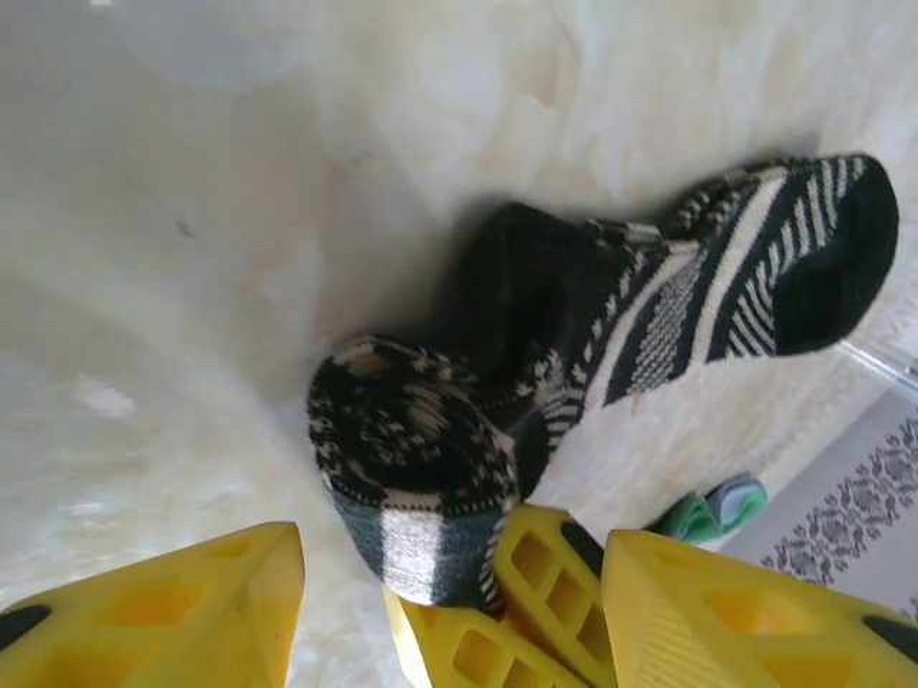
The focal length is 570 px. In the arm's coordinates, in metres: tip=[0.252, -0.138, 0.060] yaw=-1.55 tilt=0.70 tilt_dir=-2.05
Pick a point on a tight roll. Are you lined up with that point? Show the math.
Tight roll: pixel (418, 459)
Where the gripper would land if lowered vertically: (415, 504)
Error right in the image: about 0.005 m
Error up in the image: about 0.003 m
Image right, in the arm's axes = (cos(yaw), sin(yaw)) = (cos(-1.55), sin(-1.55)) = (0.021, -1.000)
Image up, in the arm's axes = (-sin(yaw), cos(yaw)) = (1.000, 0.021)
Move = error right * image right + error up * image up = 0.005 * (0.021, -1.000) + 0.003 * (1.000, 0.021) = (0.003, -0.005) m
Goal = tip + move = (0.252, -0.138) + (0.003, -0.005) = (0.255, -0.143) m
Length of the move = sqrt(0.003^2 + (-0.005)^2) = 0.006 m
Lined up (within 0.02 m)? 0.006 < 0.02, so yes
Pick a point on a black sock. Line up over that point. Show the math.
Black sock: pixel (674, 287)
Where the gripper would land if lowered vertically: (415, 504)
Error right in the image: about 0.092 m
Error up in the image: about -0.003 m
Image right, in the arm's axes = (cos(yaw), sin(yaw)) = (cos(-1.55), sin(-1.55)) = (0.021, -1.000)
Image up, in the arm's axes = (-sin(yaw), cos(yaw)) = (1.000, 0.021)
Move = error right * image right + error up * image up = 0.092 * (0.021, -1.000) + (-0.003) * (1.000, 0.021) = (-0.001, -0.092) m
Goal = tip + move = (0.252, -0.138) + (-0.001, -0.092) = (0.251, -0.230) m
Length of the move = sqrt((-0.001)^2 + (-0.092)^2) = 0.092 m
Already lined up (within 0.02 m)? 0.092 >= 0.02, so no
